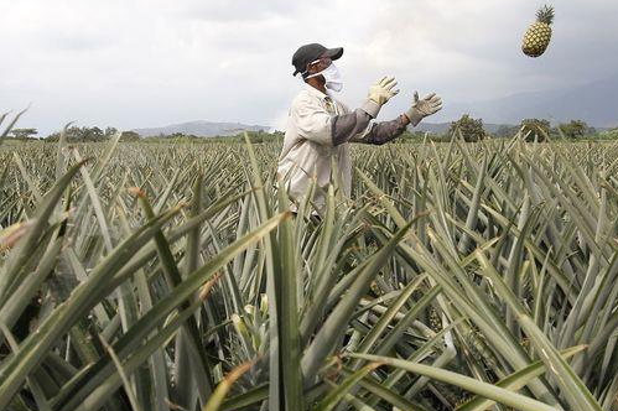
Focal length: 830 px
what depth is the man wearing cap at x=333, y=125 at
406.0 cm.
